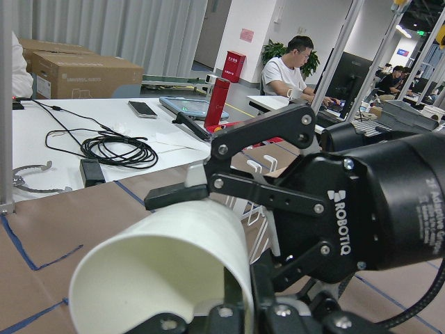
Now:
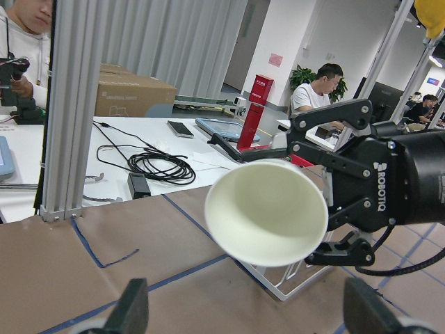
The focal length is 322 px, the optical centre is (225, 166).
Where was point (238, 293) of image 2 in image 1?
hidden
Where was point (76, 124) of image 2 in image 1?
out of view
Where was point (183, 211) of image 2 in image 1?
[138, 199]
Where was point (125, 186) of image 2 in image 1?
[77, 174]
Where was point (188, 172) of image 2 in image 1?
[150, 155]
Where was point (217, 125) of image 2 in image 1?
[183, 104]
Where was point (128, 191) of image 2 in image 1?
[80, 179]
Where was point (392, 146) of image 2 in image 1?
moved
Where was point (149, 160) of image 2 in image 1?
[105, 144]
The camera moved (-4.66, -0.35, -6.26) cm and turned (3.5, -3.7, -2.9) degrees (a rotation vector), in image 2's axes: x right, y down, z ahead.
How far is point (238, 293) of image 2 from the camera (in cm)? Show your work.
Same point in image 1: hidden, so can't triangulate
Estimated depth ≈ 57.6 cm
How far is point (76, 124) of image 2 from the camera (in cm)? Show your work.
Same point in image 1: out of view, so can't triangulate
Estimated depth ≈ 52.3 cm
